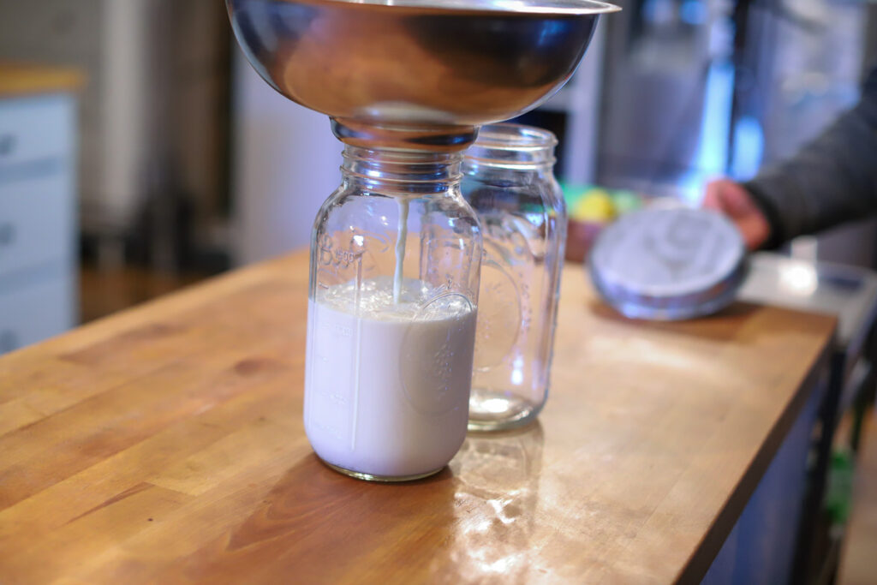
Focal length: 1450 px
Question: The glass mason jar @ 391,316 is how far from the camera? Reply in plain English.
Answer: I'd estimate 0.974 m.

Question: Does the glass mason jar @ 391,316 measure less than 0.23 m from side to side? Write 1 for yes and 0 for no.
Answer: 1

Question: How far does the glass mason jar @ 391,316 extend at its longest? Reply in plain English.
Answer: About 0.225 m.

